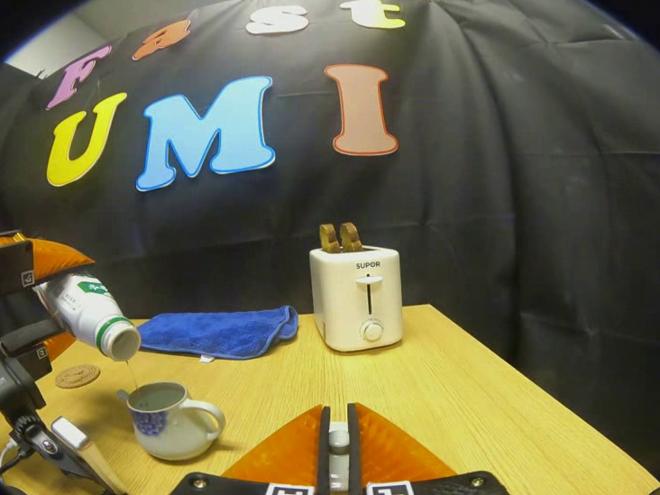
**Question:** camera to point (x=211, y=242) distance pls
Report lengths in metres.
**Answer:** roughly 0.647 m

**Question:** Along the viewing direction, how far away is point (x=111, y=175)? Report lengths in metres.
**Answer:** roughly 0.603 m

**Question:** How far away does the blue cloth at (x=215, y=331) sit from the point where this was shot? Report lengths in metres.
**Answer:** roughly 0.461 m

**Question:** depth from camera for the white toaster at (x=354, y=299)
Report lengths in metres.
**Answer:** roughly 0.416 m

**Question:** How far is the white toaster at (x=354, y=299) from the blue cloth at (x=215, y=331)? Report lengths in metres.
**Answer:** roughly 0.256 m

